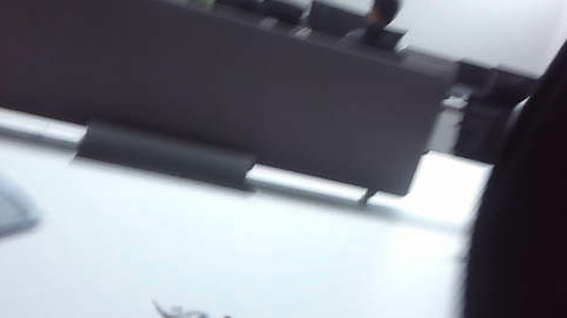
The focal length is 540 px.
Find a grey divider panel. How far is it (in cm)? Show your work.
Position in the image: (172, 86)
Opposite edges: (147, 130), (175, 3)
Size in the image = sqrt((175 - 147)^2 + (130 - 3)^2) = 130 px
Real size: about 29.5 cm
Distance = focal length * real size / size in the image = 540 * 29.5 / 130 = 122.5 cm
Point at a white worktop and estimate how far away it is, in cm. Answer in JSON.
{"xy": [265, 277], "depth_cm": 83.2}
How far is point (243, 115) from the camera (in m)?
1.25
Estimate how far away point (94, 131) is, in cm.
117.6
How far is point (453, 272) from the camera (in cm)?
105.1
